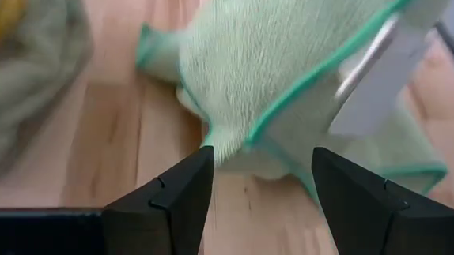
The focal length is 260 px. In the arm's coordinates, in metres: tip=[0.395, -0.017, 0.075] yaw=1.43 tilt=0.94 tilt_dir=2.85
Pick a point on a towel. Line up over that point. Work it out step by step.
Towel: pixel (285, 26)
Going straight down, the gripper lands at: (234, 209)
Error right in the picture ≈ 0.005 m
Error up in the picture ≈ 0.058 m
Picture right, in the arm's axes = (cos(yaw), sin(yaw)) = (cos(1.43), sin(1.43)) = (0.140, 0.990)
Picture up, in the arm's axes = (-sin(yaw), cos(yaw)) = (-0.990, 0.140)
Move = error right · picture right + error up · picture up = 0.005 · (0.140, 0.990) + 0.058 · (-0.990, 0.140) = (-0.057, 0.013) m
Target = tip + move = (0.395, -0.017) + (-0.057, 0.013) = (0.338, -0.004) m
Distance to move = √((-0.057)² + 0.013²) = 0.058 m
Lined up before moving (within 0.02 m)? 0.058 ≥ 0.02, so no
